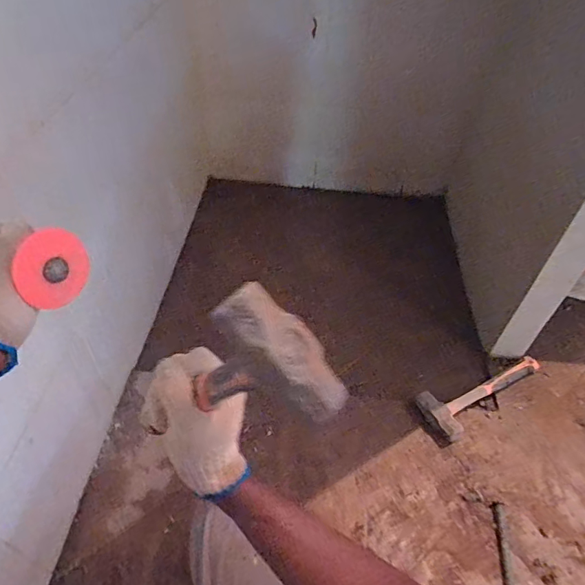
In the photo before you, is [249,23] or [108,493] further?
[249,23]

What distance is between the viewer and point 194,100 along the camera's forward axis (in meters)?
1.417

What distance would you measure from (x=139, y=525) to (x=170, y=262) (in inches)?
27.50

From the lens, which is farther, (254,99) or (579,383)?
(254,99)

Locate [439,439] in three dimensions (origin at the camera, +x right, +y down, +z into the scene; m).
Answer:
(0.334, 0.334, 1.022)

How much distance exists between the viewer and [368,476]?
37.96 inches

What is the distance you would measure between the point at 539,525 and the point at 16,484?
964 mm

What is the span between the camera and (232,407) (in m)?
0.428

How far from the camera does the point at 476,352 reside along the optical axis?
1179 mm

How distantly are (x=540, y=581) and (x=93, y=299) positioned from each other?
1.012 metres

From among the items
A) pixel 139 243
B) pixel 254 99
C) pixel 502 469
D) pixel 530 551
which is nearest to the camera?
pixel 530 551

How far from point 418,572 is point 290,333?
77.1 cm

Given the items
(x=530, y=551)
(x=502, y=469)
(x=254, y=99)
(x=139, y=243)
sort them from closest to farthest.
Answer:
(x=530, y=551), (x=502, y=469), (x=139, y=243), (x=254, y=99)

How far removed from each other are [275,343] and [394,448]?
2.692 feet

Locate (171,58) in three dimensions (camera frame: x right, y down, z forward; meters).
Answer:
(-0.354, -0.685, 1.319)

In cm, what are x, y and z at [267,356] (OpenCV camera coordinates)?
(-1.6, 4.1, 29.2)

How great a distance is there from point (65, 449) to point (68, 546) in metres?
0.189

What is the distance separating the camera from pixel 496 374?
3.735 ft

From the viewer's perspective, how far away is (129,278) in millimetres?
1074

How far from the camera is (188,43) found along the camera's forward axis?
1.308m

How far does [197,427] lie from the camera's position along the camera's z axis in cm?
41.2

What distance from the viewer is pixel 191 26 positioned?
1.270m

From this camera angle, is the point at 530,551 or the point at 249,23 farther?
the point at 249,23
